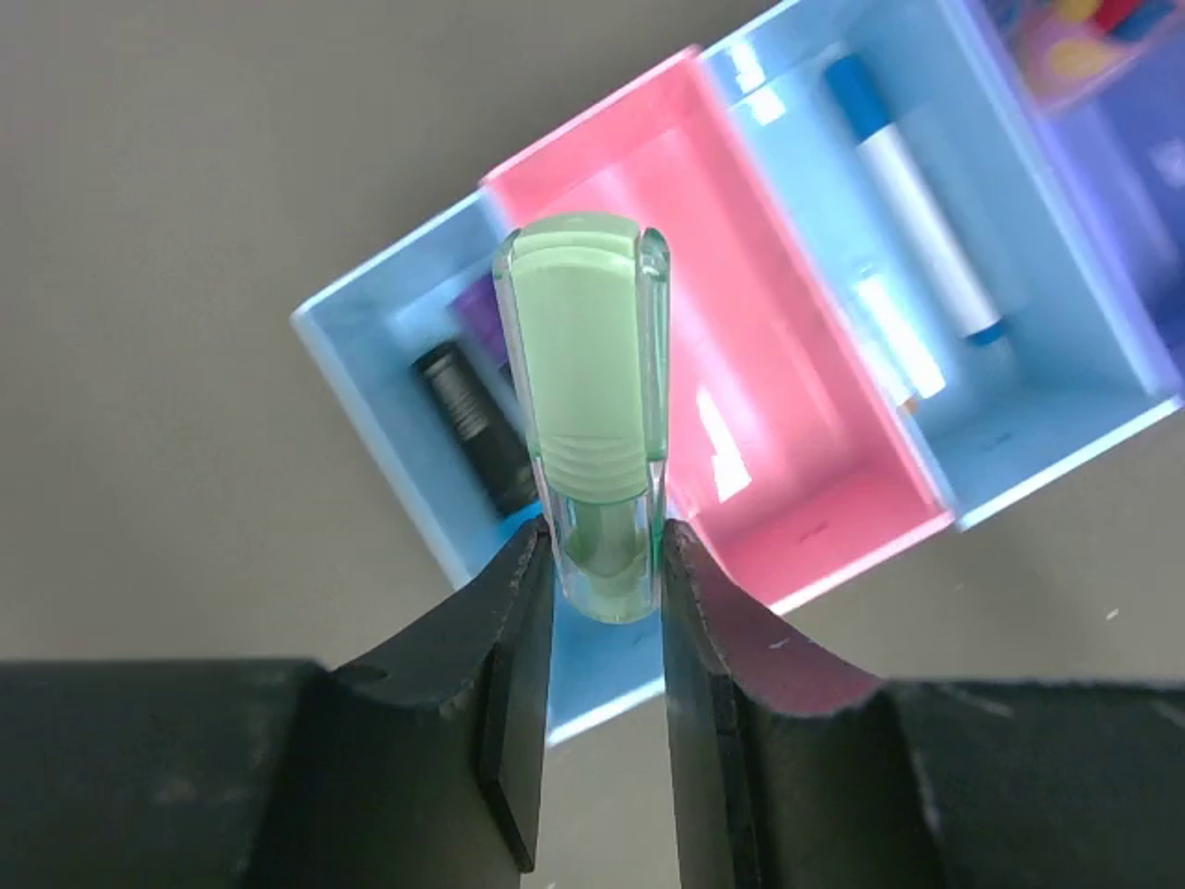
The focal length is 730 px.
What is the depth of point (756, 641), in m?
0.085
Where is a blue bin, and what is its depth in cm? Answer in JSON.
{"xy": [1076, 378], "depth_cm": 25.6}
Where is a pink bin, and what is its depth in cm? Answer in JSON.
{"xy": [797, 473], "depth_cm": 30.0}
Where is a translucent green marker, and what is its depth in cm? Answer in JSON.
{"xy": [582, 278], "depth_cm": 10.8}
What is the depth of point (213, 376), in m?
0.307
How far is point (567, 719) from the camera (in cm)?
24.3
